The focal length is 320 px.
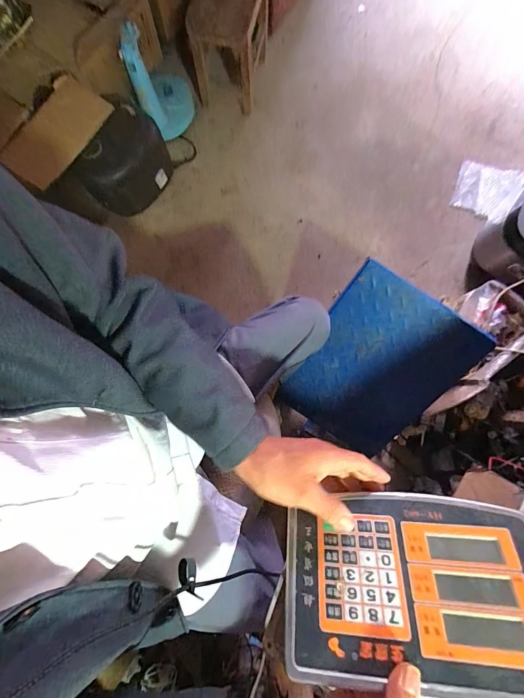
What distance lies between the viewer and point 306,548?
1.067 feet

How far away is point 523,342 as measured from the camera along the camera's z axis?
2.821ft

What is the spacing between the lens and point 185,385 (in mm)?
319

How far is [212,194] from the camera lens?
1117mm

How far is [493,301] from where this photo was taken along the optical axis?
2.843 ft

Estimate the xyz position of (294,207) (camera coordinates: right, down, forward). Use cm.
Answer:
(11.1, -48.6, 111.3)

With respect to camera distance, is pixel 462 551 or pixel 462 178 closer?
pixel 462 551

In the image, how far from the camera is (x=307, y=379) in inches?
34.44

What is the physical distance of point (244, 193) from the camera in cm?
111.7

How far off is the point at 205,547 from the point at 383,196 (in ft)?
3.86

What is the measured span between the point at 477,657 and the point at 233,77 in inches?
63.29

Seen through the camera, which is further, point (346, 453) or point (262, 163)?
point (262, 163)

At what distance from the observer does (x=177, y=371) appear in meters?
0.32

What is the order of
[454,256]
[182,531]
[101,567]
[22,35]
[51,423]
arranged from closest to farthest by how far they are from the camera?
[51,423]
[101,567]
[182,531]
[22,35]
[454,256]

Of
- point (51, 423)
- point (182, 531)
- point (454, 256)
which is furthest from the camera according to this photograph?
point (454, 256)

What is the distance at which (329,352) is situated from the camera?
0.83 meters

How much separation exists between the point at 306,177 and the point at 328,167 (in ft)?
0.29

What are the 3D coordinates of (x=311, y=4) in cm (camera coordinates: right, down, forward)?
(18.9, -130.0, 122.7)

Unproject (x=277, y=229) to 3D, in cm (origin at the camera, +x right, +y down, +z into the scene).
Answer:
(5.3, -39.9, 108.5)

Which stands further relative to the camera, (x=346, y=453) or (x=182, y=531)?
(x=182, y=531)

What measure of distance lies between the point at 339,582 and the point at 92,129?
1.12 m

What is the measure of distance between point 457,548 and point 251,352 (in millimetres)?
331

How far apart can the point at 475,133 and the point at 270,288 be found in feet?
3.13
